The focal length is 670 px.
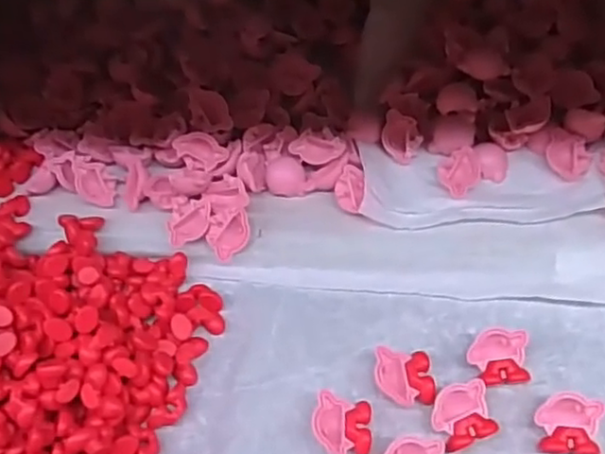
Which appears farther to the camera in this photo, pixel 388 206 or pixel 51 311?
pixel 388 206

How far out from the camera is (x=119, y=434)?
386mm

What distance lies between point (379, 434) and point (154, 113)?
28.7 cm

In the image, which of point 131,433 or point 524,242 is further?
point 524,242

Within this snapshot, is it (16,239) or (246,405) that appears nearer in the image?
(246,405)

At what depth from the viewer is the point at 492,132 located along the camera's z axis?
1.544 ft

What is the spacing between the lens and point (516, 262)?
0.436 m

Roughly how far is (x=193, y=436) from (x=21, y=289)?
14.1cm

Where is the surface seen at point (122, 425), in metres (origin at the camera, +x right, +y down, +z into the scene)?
(-0.106, 0.117, 0.395)

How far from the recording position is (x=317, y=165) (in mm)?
472

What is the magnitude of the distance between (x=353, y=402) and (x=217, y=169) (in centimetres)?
19.0

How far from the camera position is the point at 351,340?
0.426 metres

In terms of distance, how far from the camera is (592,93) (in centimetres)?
46.8

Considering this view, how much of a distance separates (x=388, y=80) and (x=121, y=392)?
29.0cm

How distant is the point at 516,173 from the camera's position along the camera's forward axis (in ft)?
1.545

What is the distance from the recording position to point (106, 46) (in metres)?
0.532

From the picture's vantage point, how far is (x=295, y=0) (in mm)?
536

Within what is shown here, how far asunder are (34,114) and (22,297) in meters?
0.159

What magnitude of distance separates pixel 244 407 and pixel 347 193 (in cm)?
15.5

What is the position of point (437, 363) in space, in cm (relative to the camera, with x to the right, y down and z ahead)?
(8.4, 8.5, 41.6)

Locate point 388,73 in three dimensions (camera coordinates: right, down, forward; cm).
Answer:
(6.5, -11.6, 50.6)
